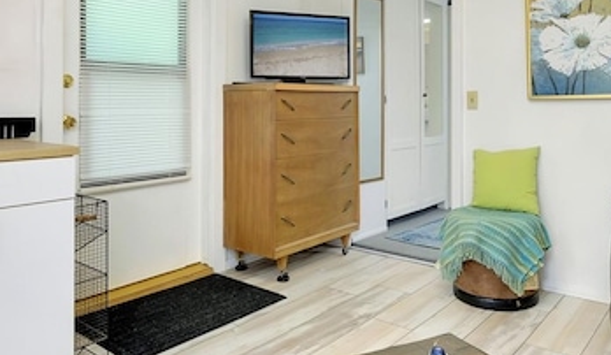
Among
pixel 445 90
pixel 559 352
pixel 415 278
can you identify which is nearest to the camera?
pixel 559 352

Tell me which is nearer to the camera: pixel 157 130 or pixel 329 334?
pixel 329 334

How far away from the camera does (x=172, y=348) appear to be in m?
2.43

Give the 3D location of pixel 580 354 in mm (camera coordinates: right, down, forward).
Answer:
(1226, 780, 2227)

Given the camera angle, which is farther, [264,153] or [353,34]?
[353,34]

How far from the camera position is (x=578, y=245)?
9.38 feet

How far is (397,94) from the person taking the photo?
455cm

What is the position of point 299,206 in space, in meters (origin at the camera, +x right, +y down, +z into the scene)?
(-0.03, 0.18, 3.33)

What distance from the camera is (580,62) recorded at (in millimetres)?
2705

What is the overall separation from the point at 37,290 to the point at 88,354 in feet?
1.95

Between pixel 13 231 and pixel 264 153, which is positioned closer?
pixel 13 231

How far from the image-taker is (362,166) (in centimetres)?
421

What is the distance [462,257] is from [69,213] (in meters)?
1.92

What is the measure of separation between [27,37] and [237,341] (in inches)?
71.7

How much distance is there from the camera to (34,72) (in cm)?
261

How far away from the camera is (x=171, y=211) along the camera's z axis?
11.0ft

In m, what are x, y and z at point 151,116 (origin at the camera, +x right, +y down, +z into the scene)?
(-0.96, -0.39, 3.23)

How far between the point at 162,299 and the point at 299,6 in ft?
7.97

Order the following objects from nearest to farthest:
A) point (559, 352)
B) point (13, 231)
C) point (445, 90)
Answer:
point (13, 231), point (559, 352), point (445, 90)

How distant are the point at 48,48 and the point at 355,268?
89.8 inches

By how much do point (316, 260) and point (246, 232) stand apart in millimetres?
616

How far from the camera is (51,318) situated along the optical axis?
2.00 meters

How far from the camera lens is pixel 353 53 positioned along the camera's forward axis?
3.88 meters
